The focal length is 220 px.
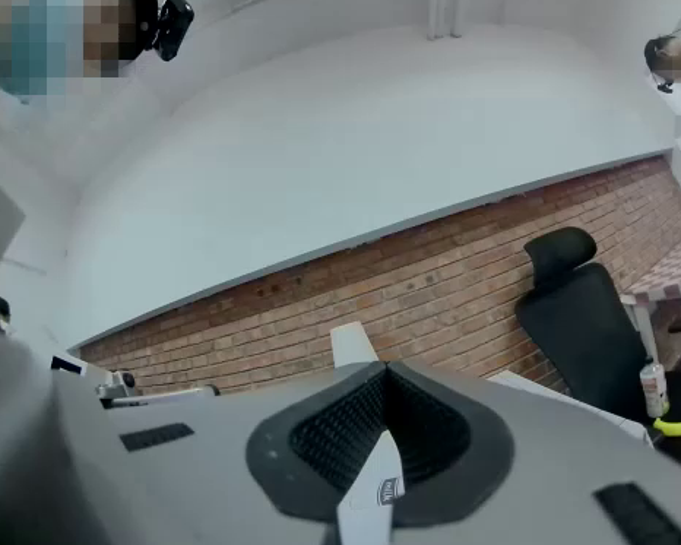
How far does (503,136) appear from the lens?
742 millimetres

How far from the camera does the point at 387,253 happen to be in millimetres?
915

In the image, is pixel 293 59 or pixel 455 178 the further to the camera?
pixel 293 59

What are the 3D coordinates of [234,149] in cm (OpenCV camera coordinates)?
(-58.7, -63.4, 106.3)

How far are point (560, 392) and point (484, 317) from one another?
1.677 ft

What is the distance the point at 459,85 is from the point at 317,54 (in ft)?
3.18

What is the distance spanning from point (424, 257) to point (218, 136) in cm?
130.6

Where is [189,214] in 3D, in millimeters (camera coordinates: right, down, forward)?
(-785, -282, 1046)

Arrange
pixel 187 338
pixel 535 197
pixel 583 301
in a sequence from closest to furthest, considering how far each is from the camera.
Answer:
1. pixel 583 301
2. pixel 535 197
3. pixel 187 338

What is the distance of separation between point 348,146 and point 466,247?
0.69 m

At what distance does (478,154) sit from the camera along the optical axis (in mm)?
758

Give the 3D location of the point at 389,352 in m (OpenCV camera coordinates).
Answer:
(0.184, 0.319, 0.832)

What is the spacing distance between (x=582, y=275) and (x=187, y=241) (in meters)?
1.79

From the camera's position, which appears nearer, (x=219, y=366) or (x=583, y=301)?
(x=583, y=301)

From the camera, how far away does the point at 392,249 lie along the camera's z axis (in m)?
0.91

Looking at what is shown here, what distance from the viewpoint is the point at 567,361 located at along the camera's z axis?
19.12 inches

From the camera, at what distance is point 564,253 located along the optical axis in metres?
0.55

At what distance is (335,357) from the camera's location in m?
0.75

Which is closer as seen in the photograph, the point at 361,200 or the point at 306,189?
the point at 361,200

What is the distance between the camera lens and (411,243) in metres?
0.90

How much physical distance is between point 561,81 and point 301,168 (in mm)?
1822

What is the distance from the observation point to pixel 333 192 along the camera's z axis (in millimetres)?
880

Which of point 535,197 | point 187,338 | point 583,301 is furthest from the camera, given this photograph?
point 187,338
